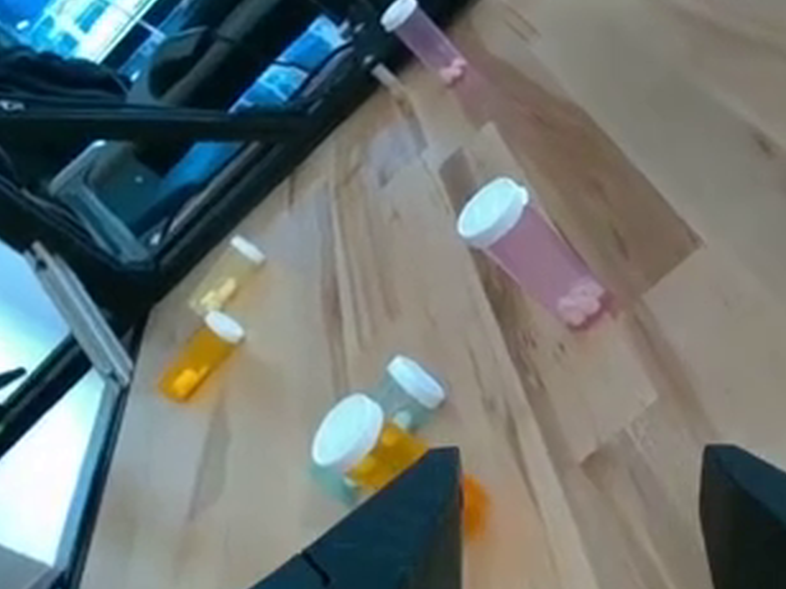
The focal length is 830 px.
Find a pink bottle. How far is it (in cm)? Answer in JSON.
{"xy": [504, 225], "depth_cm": 28.5}
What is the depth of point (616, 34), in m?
0.450
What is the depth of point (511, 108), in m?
0.485
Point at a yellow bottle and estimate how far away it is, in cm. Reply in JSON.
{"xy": [220, 335], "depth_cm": 54.6}
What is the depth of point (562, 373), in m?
0.310
